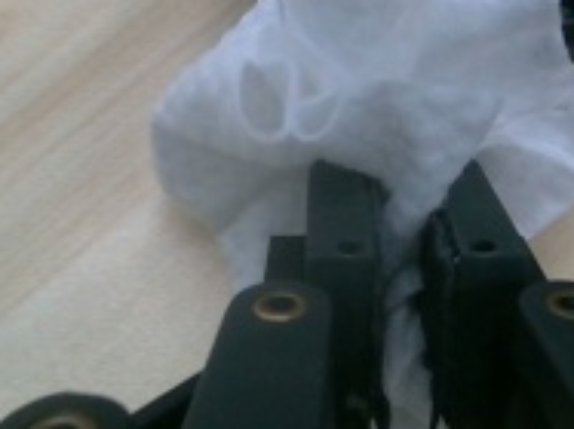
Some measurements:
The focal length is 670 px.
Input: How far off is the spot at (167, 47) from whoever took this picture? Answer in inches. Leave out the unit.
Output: 5.1
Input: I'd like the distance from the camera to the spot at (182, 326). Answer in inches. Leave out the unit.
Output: 4.4
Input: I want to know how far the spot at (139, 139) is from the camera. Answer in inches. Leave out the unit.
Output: 4.8
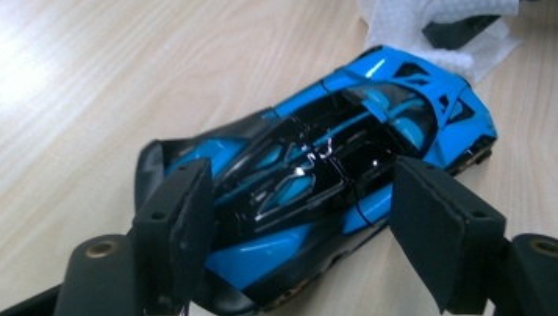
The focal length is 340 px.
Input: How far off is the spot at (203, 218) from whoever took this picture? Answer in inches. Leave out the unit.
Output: 3.3
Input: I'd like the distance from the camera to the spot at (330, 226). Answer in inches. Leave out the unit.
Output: 4.4
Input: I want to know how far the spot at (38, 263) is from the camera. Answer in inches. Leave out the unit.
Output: 5.1
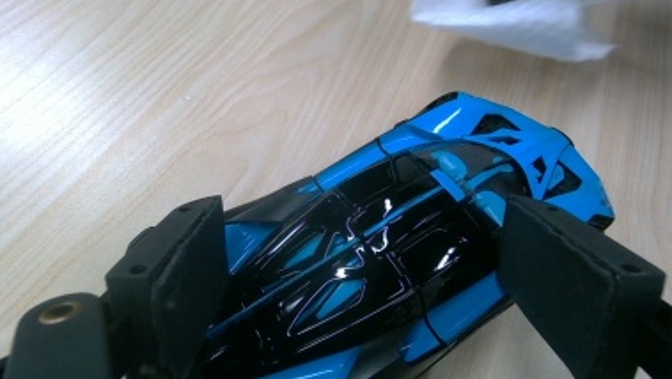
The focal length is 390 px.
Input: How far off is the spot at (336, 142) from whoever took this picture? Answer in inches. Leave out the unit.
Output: 6.3
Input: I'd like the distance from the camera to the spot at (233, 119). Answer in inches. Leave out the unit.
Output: 6.6
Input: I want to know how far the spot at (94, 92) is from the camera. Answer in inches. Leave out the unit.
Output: 7.0
